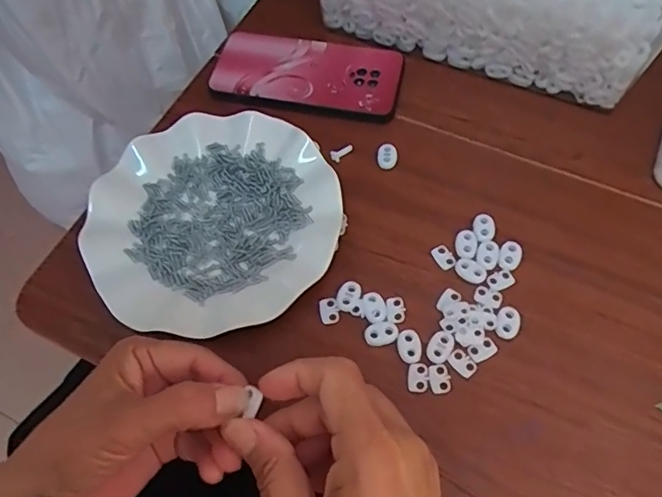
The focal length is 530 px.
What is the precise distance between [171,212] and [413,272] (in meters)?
0.19

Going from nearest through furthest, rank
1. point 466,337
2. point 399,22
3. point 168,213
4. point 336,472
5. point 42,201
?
point 336,472
point 466,337
point 168,213
point 399,22
point 42,201

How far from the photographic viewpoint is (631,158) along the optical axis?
423 mm

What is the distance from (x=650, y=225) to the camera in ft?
1.31

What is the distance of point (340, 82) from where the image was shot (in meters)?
0.46

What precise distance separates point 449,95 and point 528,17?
9.0 cm

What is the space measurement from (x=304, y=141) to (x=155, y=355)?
218 mm

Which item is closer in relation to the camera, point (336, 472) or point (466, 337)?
point (336, 472)

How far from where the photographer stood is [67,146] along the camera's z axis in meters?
0.77

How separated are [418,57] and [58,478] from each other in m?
0.43

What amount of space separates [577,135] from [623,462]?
25.1cm

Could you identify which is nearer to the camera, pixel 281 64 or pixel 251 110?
pixel 251 110

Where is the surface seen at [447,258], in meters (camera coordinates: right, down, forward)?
(0.086, 0.007, 0.391)

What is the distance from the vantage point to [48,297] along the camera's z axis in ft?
1.28

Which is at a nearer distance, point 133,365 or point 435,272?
point 133,365

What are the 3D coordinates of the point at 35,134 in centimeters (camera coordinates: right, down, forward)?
(-42.9, -16.6, 77.4)

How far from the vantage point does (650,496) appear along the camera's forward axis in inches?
12.36

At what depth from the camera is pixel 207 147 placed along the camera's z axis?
429 millimetres

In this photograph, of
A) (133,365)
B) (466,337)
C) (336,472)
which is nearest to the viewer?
(336,472)

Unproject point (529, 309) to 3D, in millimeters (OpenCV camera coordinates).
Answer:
(137, 42, 369)

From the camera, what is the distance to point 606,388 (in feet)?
1.12

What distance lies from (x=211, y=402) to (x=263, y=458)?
0.04 m

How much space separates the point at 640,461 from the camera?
0.32 m
